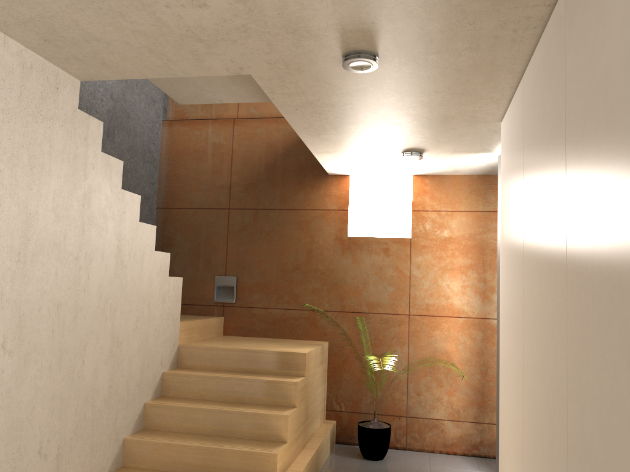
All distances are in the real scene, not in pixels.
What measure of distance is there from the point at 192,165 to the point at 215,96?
1627 mm

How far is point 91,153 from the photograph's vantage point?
319cm

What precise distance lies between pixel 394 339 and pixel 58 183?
3235 mm

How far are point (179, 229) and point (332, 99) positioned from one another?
2882 millimetres

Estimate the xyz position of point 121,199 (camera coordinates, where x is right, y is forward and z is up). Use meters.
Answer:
(-1.24, 3.51, 0.24)

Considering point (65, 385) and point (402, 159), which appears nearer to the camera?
point (65, 385)

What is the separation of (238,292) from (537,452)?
11.7 ft

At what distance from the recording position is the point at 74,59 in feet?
9.08

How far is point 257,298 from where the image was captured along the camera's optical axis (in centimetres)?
533

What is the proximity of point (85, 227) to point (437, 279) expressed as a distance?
3.11 meters

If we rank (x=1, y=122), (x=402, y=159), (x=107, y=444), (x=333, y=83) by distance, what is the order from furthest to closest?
(x=402, y=159) → (x=107, y=444) → (x=333, y=83) → (x=1, y=122)

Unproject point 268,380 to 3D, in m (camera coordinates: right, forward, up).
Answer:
(-0.34, 3.95, -1.05)

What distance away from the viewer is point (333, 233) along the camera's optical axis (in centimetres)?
525

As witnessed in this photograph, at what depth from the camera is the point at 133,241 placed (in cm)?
367

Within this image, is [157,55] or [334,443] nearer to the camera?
[157,55]

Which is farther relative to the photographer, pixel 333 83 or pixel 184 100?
pixel 184 100

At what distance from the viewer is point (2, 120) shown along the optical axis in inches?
98.9

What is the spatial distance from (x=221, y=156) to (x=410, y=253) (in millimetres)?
2134

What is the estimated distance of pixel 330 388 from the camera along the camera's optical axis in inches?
201

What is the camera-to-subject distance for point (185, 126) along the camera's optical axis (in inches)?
223

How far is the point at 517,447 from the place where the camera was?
8.73 ft

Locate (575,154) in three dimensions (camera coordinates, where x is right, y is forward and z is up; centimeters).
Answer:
(83, 174, 26)

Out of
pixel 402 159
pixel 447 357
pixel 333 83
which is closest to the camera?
pixel 333 83
